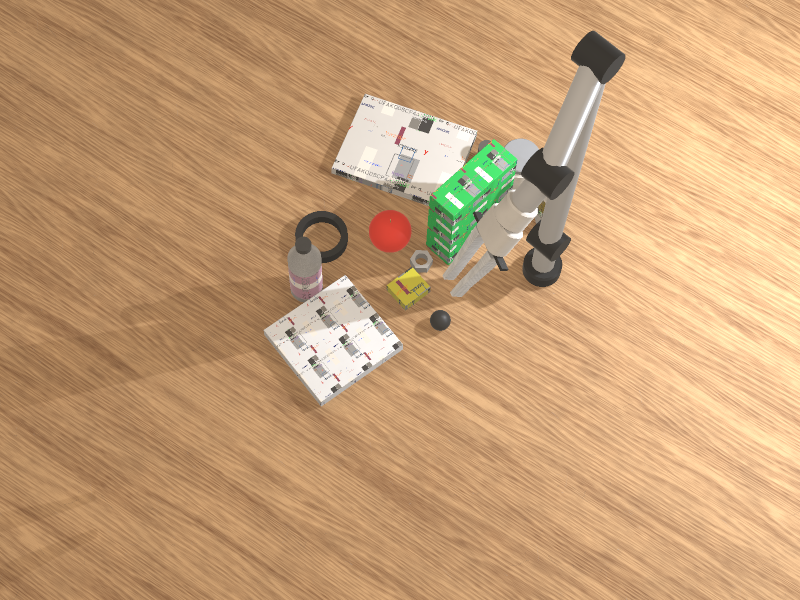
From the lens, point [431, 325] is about 304 cm away.
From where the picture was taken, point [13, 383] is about 300 cm away.
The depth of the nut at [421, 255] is 311 cm.
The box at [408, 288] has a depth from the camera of 307 cm.
